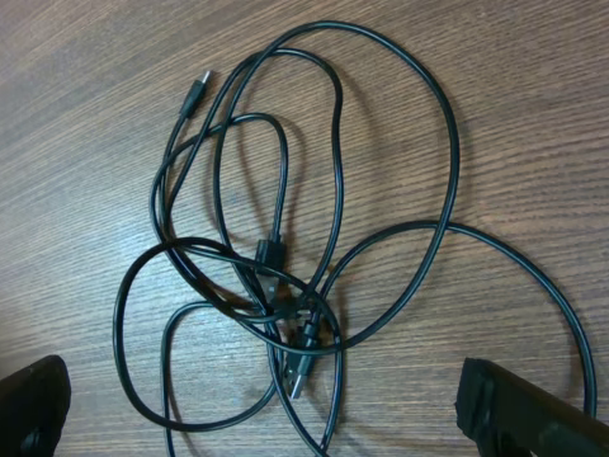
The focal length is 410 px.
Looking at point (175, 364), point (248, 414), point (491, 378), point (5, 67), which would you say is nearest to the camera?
point (491, 378)

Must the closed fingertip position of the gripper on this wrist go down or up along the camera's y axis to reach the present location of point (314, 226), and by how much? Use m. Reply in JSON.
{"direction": "up", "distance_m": 0.036}

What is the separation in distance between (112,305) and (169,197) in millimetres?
74

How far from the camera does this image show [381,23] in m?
0.195

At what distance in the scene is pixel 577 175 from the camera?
161 mm

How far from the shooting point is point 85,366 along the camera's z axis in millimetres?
237

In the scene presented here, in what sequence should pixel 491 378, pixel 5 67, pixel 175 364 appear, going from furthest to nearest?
pixel 5 67
pixel 175 364
pixel 491 378

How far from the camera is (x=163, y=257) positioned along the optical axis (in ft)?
0.740

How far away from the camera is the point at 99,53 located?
26.4 cm

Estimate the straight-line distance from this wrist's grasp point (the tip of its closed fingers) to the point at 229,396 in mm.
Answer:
121

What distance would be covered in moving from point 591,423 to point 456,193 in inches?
4.45

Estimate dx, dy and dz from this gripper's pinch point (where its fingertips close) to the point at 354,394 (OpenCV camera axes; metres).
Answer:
(0.030, 0.037, 0.086)

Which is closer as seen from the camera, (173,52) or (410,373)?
(410,373)

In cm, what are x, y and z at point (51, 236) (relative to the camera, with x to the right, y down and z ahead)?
(-17.0, 0.6, 26.1)

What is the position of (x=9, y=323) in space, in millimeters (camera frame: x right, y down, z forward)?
(-205, 66, 267)

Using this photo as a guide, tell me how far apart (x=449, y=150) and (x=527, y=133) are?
2.9 centimetres

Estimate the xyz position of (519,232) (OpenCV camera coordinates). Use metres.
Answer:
(0.083, 0.002, 0.166)

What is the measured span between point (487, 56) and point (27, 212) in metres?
0.294

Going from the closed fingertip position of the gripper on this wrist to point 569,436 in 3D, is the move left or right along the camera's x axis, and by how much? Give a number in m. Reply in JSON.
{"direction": "right", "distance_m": 0.050}

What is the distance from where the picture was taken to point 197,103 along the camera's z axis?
0.225 metres

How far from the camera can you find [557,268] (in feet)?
0.525

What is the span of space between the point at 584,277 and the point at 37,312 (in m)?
0.298

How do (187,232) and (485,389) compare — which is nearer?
(485,389)

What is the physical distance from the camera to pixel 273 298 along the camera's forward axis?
0.637 ft

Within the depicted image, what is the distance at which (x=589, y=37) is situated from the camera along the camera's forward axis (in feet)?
0.541

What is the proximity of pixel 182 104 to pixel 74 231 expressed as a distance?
4.31 inches

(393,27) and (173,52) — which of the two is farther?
(173,52)
